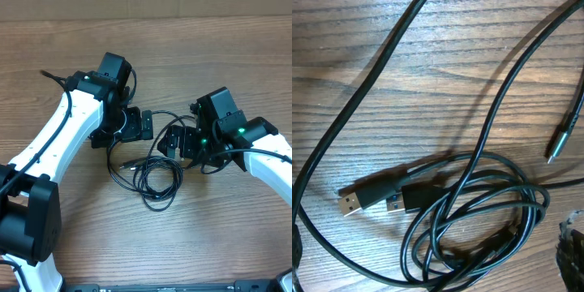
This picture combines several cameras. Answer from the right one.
**Question:** What is the forward (approach-axis) distance from the jaw tips to the coil at pixel (533, 212)? In cm, please.
**Answer:** 9.7

**Question:** From the jaws, how far left or right is the coil at pixel (533, 212)? In cm, please. Count left as positive.
**Answer:** -8.2

